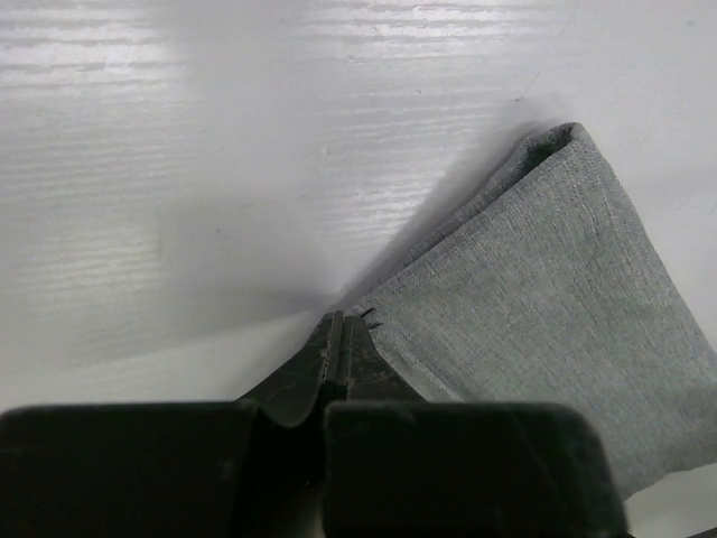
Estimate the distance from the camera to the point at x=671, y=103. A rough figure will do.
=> 162 millimeters or so.
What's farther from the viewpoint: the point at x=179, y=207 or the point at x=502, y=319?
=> The point at x=502, y=319 is the farther one.
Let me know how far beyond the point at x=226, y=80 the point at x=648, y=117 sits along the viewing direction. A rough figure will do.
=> About 41 millimeters.
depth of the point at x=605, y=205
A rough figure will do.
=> Depth: 164 millimeters.
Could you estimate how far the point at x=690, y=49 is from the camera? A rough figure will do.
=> 154 millimeters.
